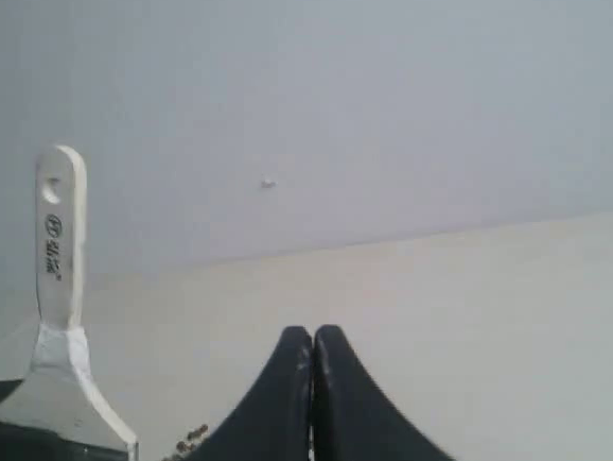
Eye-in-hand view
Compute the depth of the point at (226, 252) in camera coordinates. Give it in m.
Close to 0.865 m.
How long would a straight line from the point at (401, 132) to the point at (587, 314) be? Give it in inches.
Roughly 11.7 in in a straight line.
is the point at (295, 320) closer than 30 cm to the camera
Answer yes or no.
no
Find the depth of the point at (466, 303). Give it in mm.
547 mm from the camera.
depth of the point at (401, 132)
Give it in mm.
The camera is 649 mm from the point at (401, 132).
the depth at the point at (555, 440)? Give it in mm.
Roughly 373 mm.
